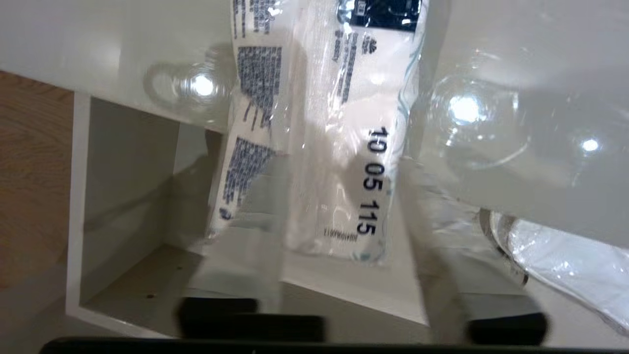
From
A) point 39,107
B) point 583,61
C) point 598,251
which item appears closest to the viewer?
point 583,61

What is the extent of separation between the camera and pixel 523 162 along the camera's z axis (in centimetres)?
20.4

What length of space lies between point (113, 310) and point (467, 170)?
0.366 m

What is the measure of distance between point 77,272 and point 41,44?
0.215 m

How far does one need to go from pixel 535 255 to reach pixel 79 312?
20.34 inches

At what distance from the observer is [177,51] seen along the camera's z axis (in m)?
0.209

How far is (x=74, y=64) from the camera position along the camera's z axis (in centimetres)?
21.6

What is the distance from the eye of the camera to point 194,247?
473 mm

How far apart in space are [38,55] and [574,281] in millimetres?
580

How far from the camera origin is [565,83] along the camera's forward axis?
200 millimetres

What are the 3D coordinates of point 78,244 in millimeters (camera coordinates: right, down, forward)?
(-230, 61, 309)

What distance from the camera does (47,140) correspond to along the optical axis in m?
0.932

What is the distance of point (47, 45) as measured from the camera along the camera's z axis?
217mm

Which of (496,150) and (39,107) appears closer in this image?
(496,150)

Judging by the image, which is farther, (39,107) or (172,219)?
(39,107)

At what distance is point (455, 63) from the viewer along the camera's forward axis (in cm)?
20.2

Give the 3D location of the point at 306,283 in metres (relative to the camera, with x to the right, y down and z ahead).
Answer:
(-0.013, 0.150, 0.469)
